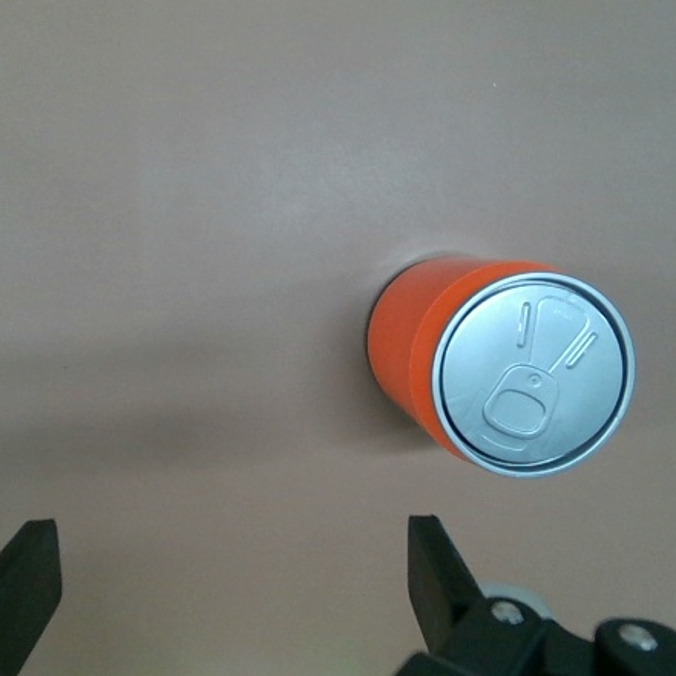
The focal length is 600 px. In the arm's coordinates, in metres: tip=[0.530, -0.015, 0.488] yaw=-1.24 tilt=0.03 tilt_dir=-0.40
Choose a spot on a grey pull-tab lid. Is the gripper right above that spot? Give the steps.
Grey pull-tab lid: pixel (534, 362)
Spot straight below the gripper: (249, 325)
Offset right in the picture ≈ 0.223 m
Offset up in the picture ≈ -0.011 m
Picture right, in the arm's axes = (cos(yaw), sin(yaw)) = (cos(-1.24), sin(-1.24)) = (0.325, -0.946)
Picture up, in the arm's axes = (-sin(yaw), cos(yaw)) = (0.946, 0.325)
Move = offset right × picture right + offset up × picture up = 0.223 × (0.325, -0.946) + (-0.011) × (0.946, 0.325) = (0.062, -0.215) m
Target = tip + move = (0.530, -0.015) + (0.062, -0.215) = (0.592, -0.230) m
Length of the move = √(0.062² + (-0.215)²) = 0.224 m
Lined up (within 0.02 m)? 0.224 ≥ 0.02, so no
